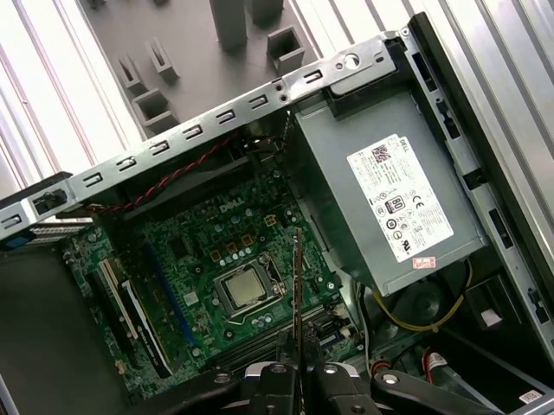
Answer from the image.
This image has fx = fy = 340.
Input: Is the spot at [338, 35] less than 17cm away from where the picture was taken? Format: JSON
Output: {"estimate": false}
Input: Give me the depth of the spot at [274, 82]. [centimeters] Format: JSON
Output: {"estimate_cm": 21.0}
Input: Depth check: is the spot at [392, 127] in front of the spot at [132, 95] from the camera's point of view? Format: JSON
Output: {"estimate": true}
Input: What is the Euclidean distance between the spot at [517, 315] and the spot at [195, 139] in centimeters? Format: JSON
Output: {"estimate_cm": 23.6}
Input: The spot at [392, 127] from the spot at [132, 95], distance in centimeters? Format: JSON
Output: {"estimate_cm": 28.0}
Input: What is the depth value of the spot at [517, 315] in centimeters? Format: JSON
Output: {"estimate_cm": 22.3}
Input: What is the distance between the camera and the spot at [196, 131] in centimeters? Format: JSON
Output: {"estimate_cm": 20.6}
